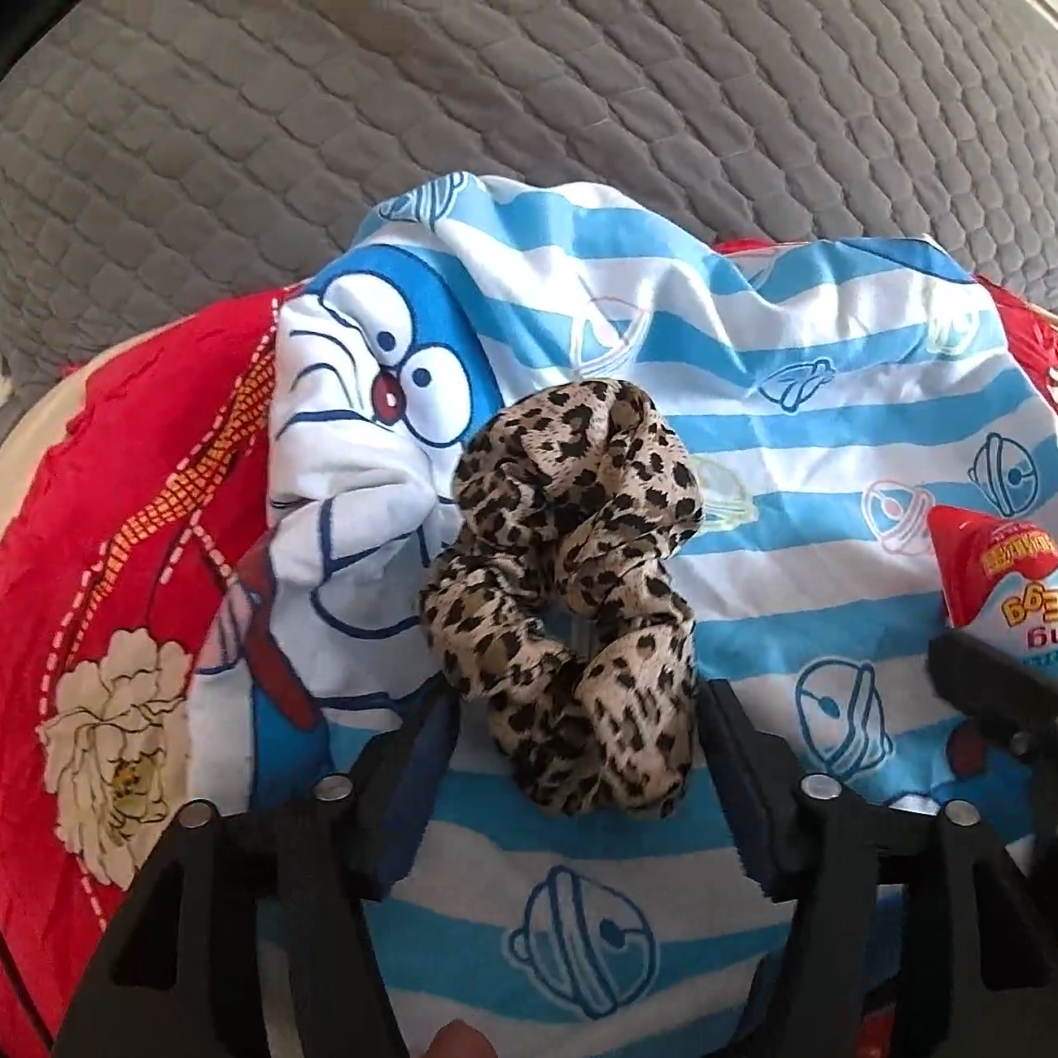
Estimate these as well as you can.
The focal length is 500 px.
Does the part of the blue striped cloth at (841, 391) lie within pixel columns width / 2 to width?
yes
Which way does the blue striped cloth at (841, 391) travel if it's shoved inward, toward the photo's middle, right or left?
left
